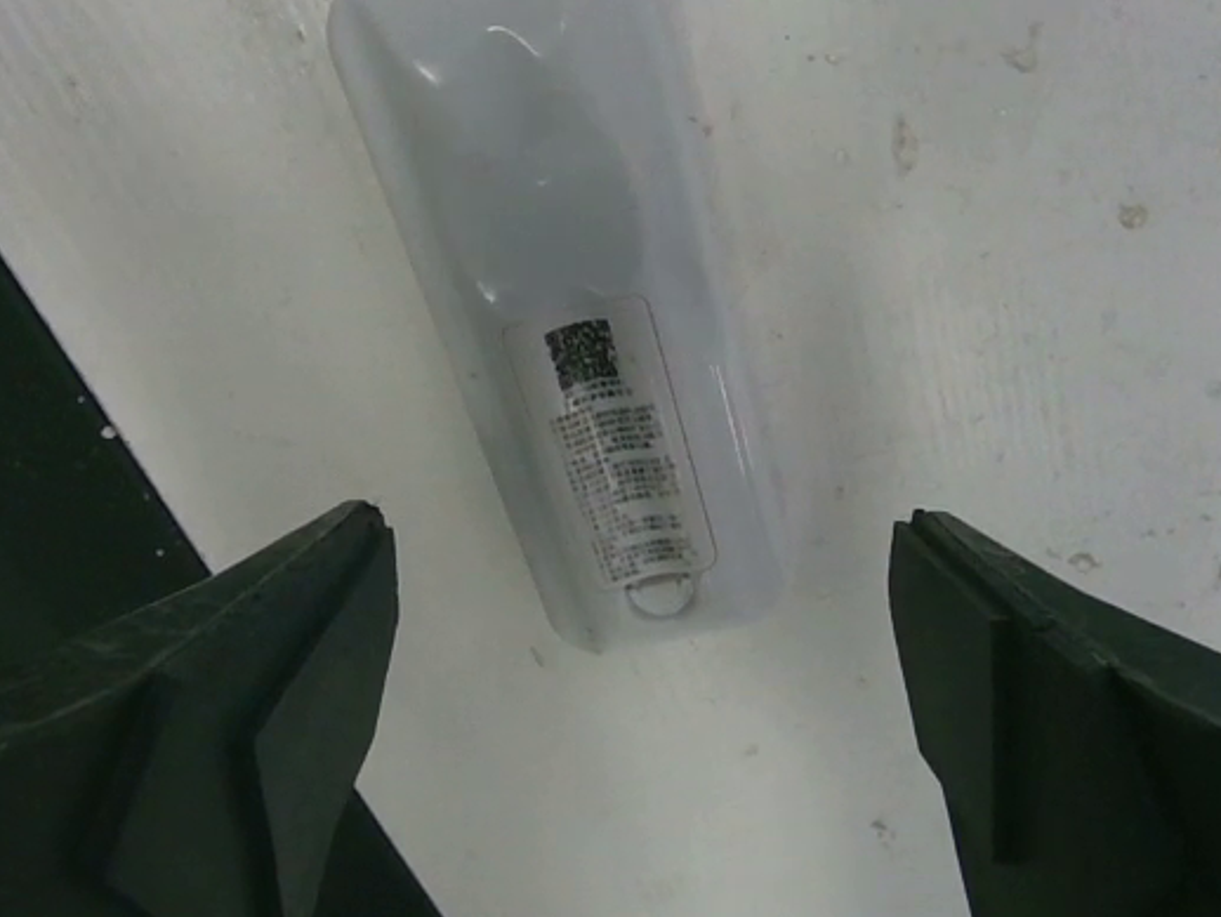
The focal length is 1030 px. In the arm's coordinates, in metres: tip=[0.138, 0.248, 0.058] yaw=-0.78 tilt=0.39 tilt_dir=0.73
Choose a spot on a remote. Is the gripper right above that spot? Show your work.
Remote: pixel (557, 239)
Going straight down, the gripper lands at: (640, 435)
Gap right in the picture ≈ -0.013 m
Gap up in the picture ≈ 0.034 m
Picture right, in the arm's axes = (cos(yaw), sin(yaw)) = (cos(-0.78), sin(-0.78)) = (0.711, -0.703)
Picture up, in the arm's axes = (-sin(yaw), cos(yaw)) = (0.703, 0.711)
Move = gap right × picture right + gap up × picture up = -0.013 × (0.711, -0.703) + 0.034 × (0.703, 0.711) = (0.015, 0.033) m
New position = tip + move = (0.138, 0.248) + (0.015, 0.033) = (0.153, 0.281) m
Length of the move = √(0.015² + 0.033²) = 0.036 m
Lined up (within 0.02 m)? 0.036 ≥ 0.02, so no
